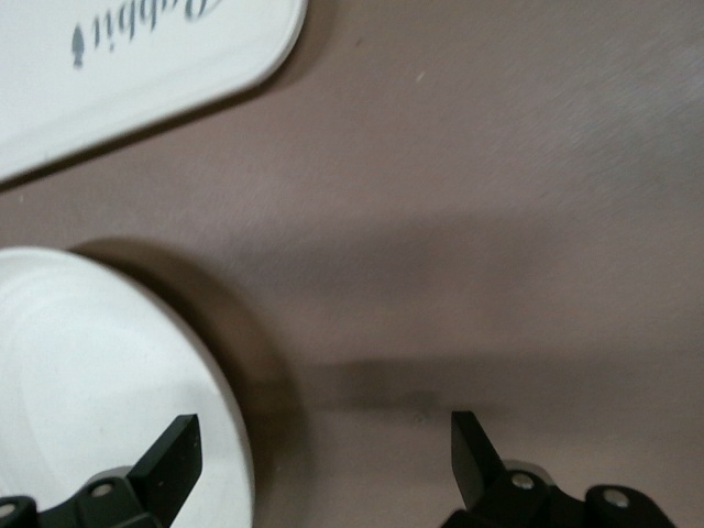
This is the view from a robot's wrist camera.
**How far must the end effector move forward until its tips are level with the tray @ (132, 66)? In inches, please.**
approx. 1.1 inches

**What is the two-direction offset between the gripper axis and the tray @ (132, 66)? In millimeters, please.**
81 millimeters left and 140 millimeters up

